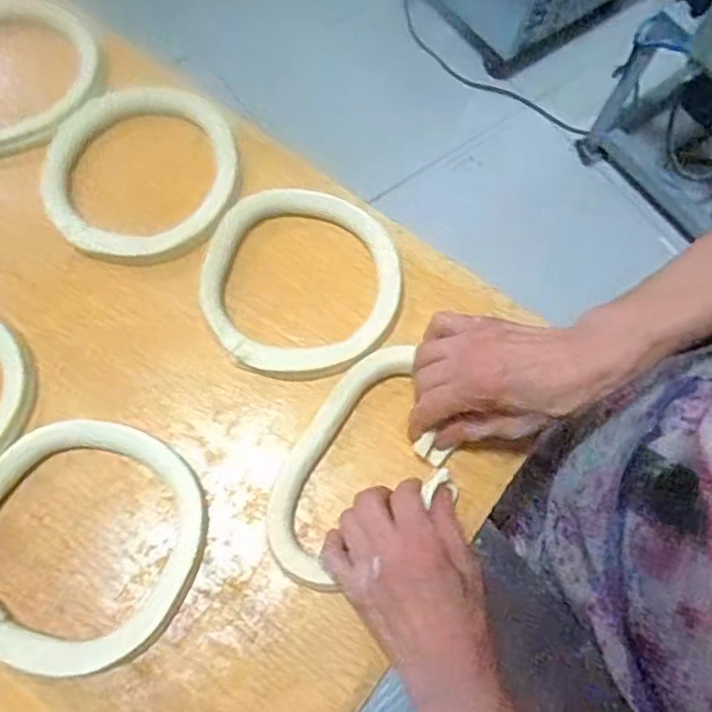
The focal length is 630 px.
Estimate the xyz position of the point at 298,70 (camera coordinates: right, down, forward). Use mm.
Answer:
(-154, -767, 1693)

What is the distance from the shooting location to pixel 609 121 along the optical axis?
153.7 centimetres

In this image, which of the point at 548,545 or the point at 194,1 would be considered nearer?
the point at 548,545

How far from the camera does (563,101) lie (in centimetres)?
159.2

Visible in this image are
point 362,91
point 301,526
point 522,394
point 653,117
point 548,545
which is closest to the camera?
point 522,394

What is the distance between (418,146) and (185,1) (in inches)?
27.96

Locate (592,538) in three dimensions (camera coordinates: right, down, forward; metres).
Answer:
(0.164, 0.127, 0.437)

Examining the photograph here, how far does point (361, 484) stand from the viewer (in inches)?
17.92

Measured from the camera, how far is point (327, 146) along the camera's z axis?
1725 millimetres

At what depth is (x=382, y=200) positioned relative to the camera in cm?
173.7

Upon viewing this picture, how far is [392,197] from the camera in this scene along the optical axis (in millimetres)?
1736

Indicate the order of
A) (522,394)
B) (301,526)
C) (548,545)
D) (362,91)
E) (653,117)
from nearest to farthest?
1. (522,394)
2. (301,526)
3. (548,545)
4. (653,117)
5. (362,91)

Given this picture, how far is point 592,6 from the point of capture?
1.506 m

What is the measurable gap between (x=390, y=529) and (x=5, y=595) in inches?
10.39

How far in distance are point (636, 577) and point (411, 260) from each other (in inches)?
11.00

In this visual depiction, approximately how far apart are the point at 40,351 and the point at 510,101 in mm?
1478

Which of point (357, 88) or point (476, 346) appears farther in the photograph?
point (357, 88)

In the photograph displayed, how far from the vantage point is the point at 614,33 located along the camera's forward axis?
5.026ft

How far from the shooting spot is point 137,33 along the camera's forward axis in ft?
5.507

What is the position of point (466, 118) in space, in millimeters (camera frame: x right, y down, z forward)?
(290, -627, 1659)

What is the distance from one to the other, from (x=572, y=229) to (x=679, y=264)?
1.378m

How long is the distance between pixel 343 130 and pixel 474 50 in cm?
40.6

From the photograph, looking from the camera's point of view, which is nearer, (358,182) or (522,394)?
(522,394)
